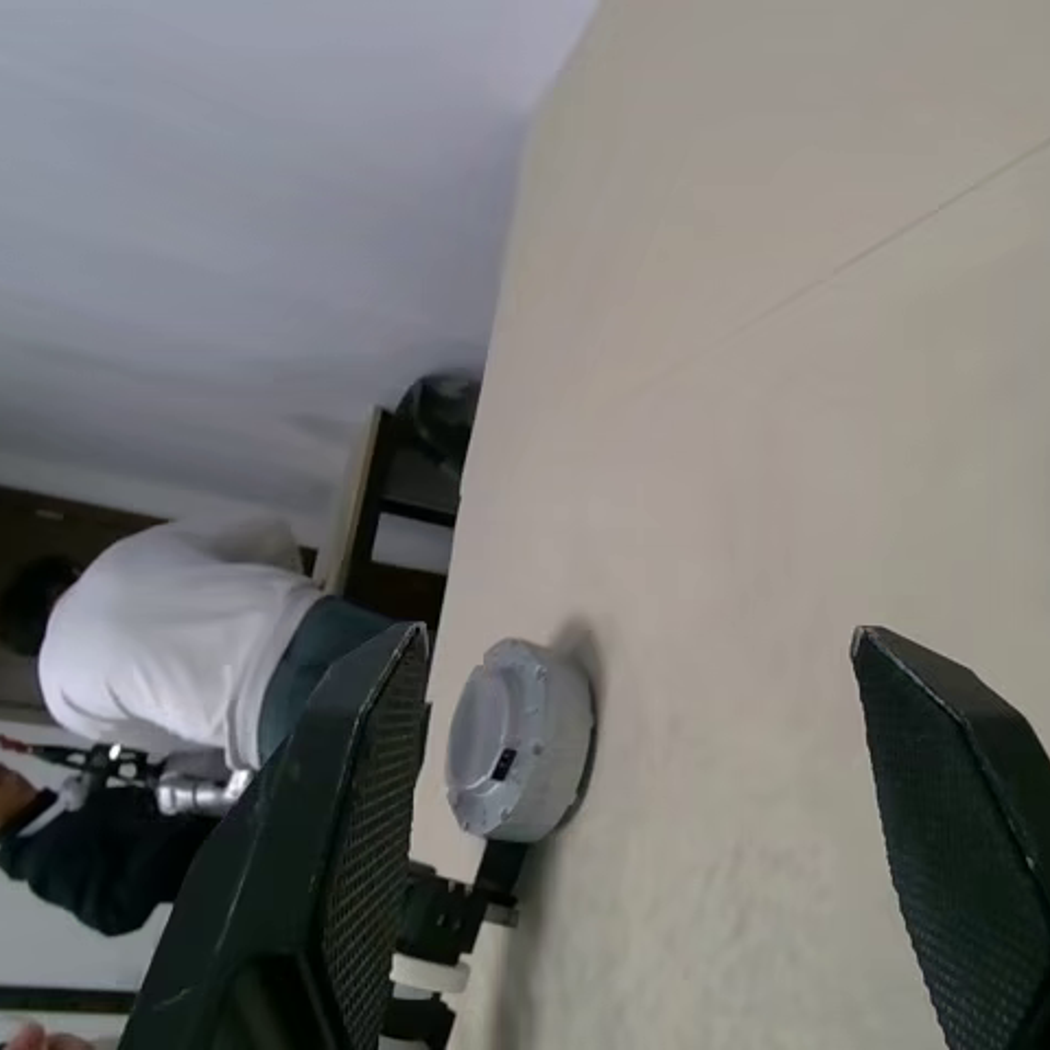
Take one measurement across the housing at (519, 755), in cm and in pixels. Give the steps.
True size ≈ 8.6 cm
Edges: (498, 841), (546, 648)
Size in the image = √((546 - 498)² + (841 - 648)²) = 199 px
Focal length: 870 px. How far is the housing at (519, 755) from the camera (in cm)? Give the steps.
Depth = focal length × true size / size in the image = 870 × 8.6 / 199 = 37.6 cm
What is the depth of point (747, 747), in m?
0.259
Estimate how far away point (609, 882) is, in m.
0.322
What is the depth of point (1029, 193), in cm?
20.3
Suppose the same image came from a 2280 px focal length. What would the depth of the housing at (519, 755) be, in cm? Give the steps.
Depth = focal length × true size / size in the image = 2280 × 8.6 / 199 = 98.5 cm
